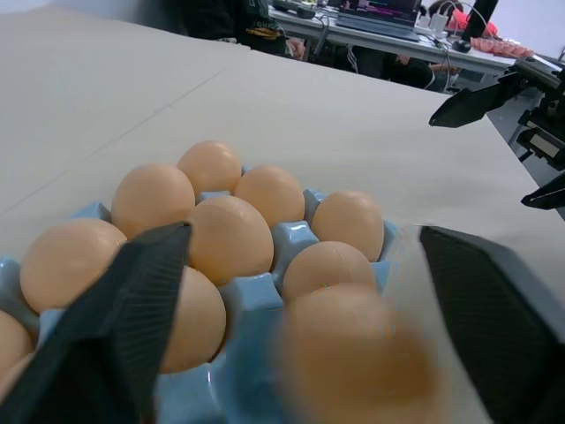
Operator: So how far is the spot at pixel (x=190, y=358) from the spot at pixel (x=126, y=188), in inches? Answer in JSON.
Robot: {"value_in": 4.2}
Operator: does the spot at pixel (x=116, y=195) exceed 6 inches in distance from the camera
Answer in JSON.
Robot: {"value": true}
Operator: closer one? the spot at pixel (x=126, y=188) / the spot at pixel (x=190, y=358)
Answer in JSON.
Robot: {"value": "spot at pixel (x=190, y=358)"}
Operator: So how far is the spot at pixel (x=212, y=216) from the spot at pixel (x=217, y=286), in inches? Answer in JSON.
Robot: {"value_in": 1.3}
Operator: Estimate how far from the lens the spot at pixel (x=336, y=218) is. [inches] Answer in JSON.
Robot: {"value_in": 8.0}
